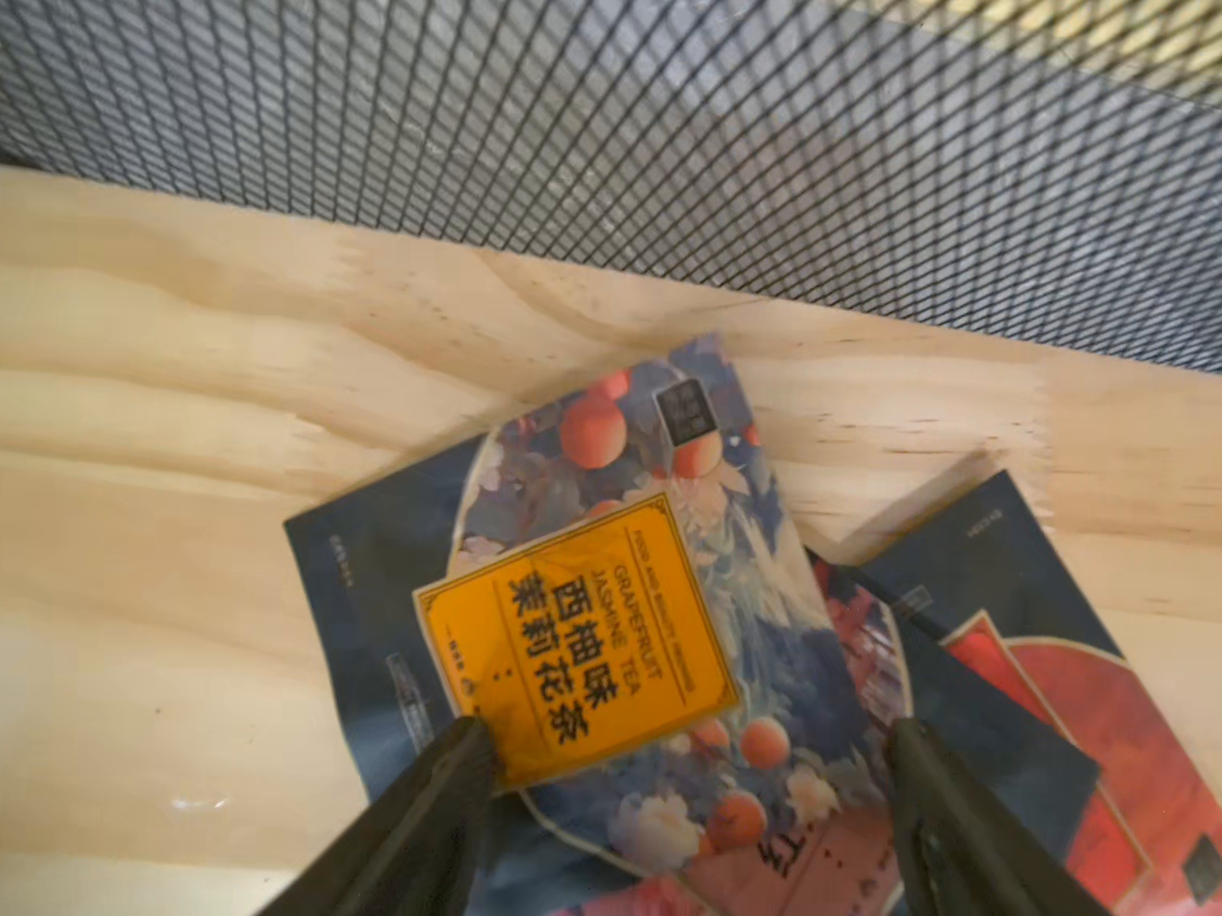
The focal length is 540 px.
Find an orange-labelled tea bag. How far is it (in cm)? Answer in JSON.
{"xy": [577, 623], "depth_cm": 9.9}
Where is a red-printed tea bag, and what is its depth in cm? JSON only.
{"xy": [1057, 705], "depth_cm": 10.6}
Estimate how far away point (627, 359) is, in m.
0.119
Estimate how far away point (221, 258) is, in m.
0.116
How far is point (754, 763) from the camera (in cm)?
9.3
